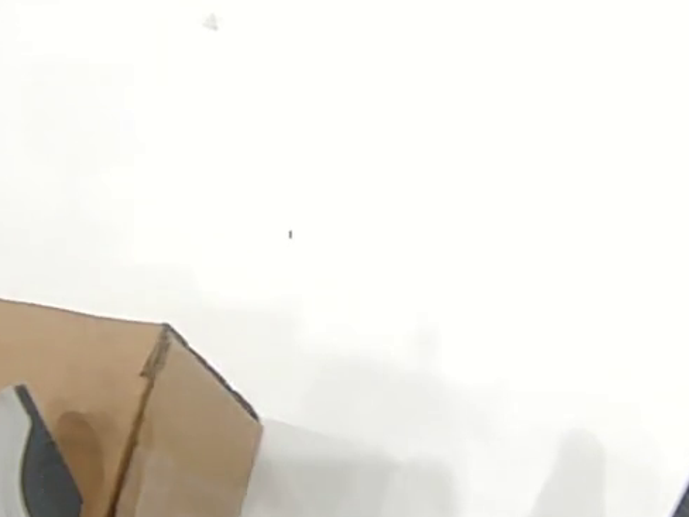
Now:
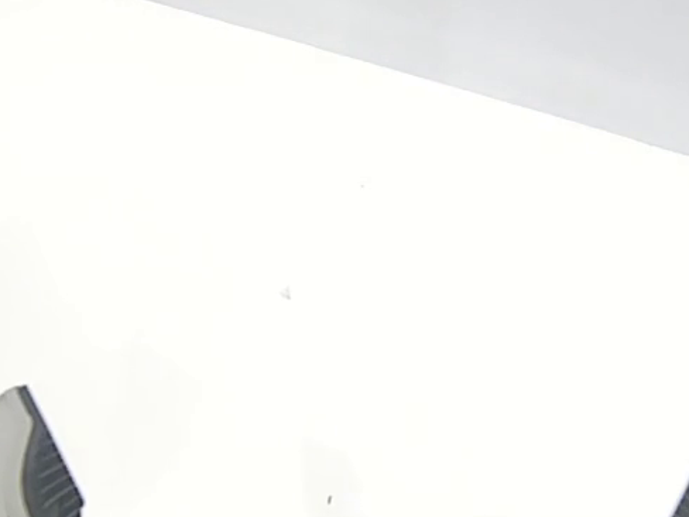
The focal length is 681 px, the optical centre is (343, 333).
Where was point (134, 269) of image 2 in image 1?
[37, 21]
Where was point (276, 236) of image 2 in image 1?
out of view
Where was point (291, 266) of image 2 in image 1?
out of view
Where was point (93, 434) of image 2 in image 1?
[20, 204]
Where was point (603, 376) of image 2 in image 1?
[586, 61]
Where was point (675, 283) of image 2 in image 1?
out of view
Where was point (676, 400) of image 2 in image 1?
[670, 77]
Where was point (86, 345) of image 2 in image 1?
out of view
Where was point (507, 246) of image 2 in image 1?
out of view
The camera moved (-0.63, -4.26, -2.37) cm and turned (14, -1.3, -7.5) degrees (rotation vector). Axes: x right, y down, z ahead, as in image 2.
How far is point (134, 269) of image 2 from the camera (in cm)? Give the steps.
Match in image 1: (37, 21)
Lens distortion: too large to triangulate
Depth ≈ 33.2 cm
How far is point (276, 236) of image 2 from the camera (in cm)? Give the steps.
Match in image 1: out of view, so can't triangulate
Depth ≈ 34.2 cm
